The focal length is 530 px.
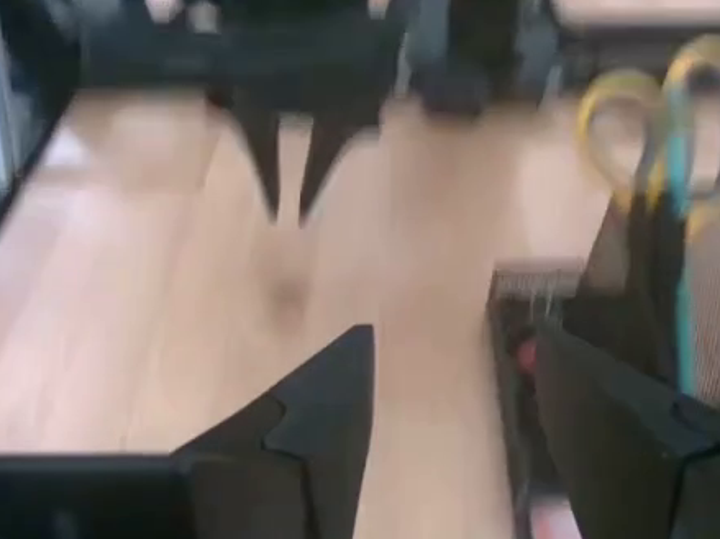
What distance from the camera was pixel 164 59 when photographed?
25.9 centimetres

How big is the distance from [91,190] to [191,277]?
0.129 metres

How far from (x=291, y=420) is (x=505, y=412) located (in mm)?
244

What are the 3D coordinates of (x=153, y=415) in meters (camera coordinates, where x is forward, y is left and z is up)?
(0.317, 0.119, -0.085)

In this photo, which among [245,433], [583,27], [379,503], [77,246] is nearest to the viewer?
[245,433]

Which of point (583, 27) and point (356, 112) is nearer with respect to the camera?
point (356, 112)

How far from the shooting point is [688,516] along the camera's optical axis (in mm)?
55

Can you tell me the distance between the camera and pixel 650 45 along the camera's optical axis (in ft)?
1.447

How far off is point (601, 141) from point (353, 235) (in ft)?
0.704

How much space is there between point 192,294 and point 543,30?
351mm

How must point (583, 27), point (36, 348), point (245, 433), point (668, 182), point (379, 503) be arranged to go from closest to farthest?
1. point (245, 433)
2. point (668, 182)
3. point (379, 503)
4. point (36, 348)
5. point (583, 27)

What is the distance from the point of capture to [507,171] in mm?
398

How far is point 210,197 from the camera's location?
414mm

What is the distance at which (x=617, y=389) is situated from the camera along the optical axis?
0.073m

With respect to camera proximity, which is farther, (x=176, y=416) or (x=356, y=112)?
(x=176, y=416)

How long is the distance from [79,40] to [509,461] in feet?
1.603

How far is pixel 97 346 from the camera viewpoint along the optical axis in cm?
34.8

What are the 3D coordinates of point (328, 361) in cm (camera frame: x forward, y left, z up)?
(8.8, 0.5, -1.5)

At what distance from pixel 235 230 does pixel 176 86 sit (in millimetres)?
189

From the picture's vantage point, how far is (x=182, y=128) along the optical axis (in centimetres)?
46.2

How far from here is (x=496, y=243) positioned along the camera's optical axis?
0.361m

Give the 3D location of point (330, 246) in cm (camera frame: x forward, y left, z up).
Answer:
(37.5, 2.0, 1.6)
